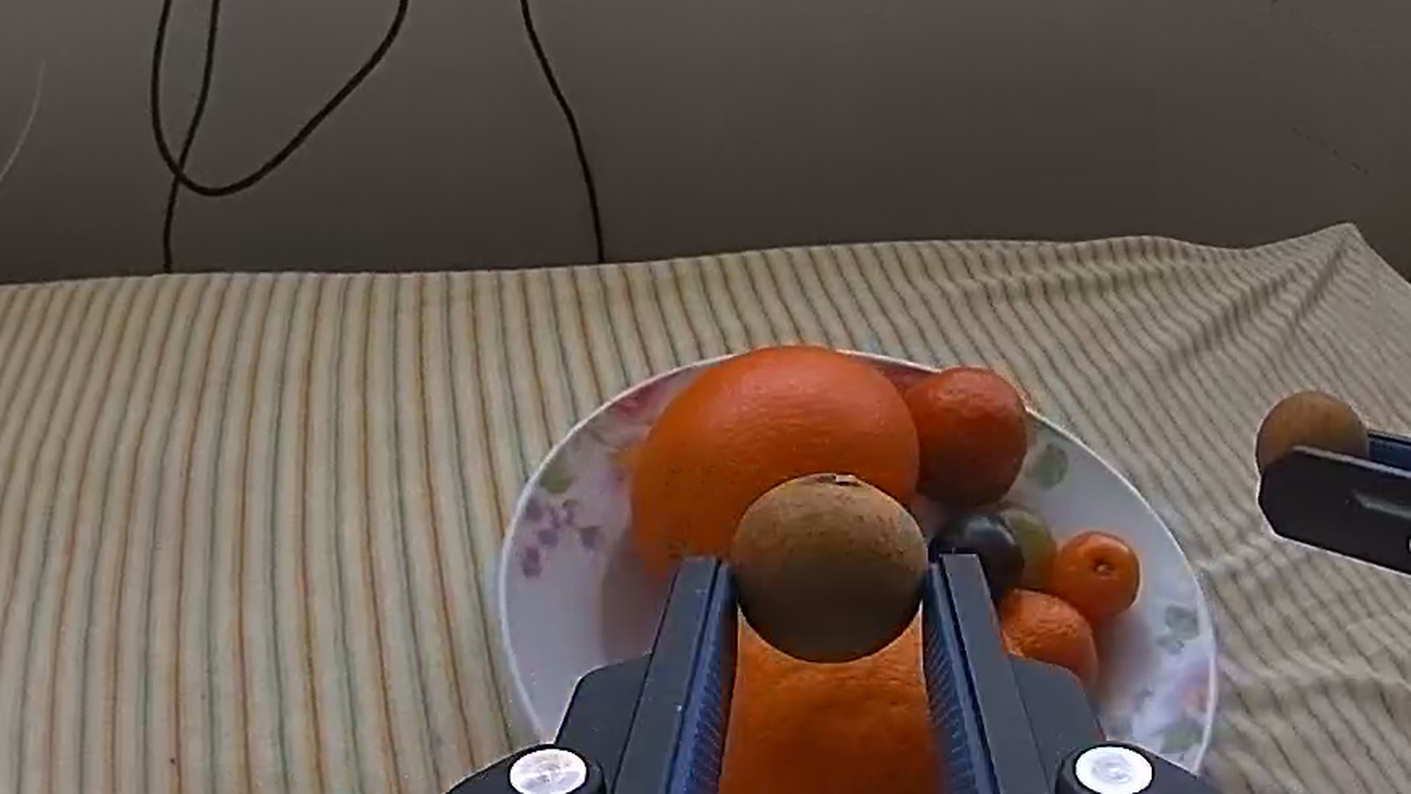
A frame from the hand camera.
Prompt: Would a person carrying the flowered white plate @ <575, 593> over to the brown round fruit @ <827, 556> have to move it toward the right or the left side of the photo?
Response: right

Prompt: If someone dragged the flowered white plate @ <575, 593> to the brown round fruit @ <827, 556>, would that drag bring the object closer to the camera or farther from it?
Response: closer

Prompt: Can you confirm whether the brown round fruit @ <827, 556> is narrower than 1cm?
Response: No.

